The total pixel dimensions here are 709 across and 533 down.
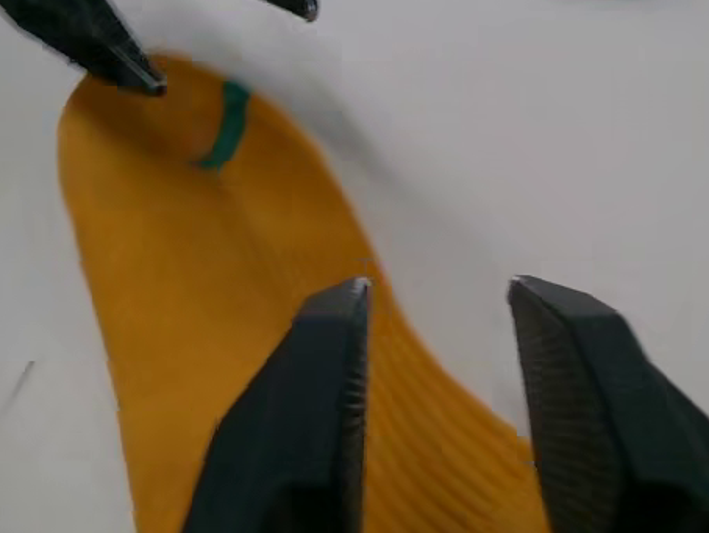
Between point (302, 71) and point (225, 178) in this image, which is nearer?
point (225, 178)

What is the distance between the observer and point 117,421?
155 millimetres

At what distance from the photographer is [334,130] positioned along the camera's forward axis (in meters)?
0.23

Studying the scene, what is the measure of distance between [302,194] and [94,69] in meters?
0.07

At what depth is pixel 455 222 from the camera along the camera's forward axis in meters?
0.19

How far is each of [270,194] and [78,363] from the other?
7.2 cm

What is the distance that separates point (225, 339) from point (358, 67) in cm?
13.6

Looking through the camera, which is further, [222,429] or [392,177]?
[392,177]

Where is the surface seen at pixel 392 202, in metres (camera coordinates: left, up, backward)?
(-0.013, 0.021, -0.202)

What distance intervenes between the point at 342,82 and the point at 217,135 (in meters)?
0.06

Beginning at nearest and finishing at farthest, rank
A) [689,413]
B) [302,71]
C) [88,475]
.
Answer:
[689,413], [88,475], [302,71]

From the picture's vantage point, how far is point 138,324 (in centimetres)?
16.7

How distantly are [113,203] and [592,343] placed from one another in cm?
16.0

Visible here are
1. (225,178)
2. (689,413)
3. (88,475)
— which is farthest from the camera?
(225,178)

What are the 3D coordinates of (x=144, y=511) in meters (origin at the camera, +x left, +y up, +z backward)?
(0.047, -0.054, -0.141)

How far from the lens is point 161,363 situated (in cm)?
16.0

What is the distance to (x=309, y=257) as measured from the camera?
6.88 inches

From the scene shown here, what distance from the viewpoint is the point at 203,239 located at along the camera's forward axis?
18.3 cm

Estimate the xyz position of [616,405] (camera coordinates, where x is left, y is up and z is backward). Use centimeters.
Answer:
(-2.8, -1.5, -6.4)

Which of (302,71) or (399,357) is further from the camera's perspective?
(302,71)

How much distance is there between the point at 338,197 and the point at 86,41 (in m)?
0.08

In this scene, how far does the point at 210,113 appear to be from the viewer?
210 mm

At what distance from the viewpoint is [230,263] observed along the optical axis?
0.582 ft
